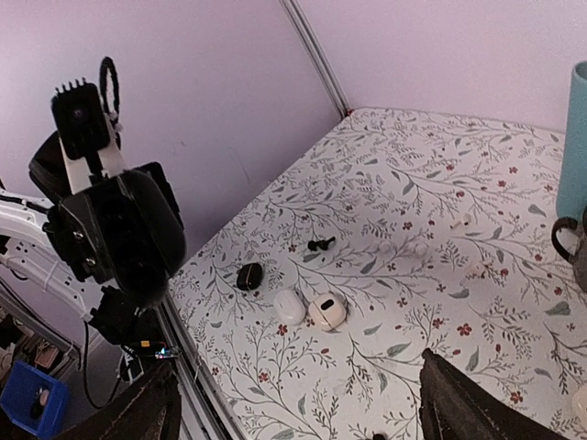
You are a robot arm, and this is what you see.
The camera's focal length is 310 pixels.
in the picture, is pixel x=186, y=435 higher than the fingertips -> nope
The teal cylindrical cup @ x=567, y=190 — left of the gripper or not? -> nope
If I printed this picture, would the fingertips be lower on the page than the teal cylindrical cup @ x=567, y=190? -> yep
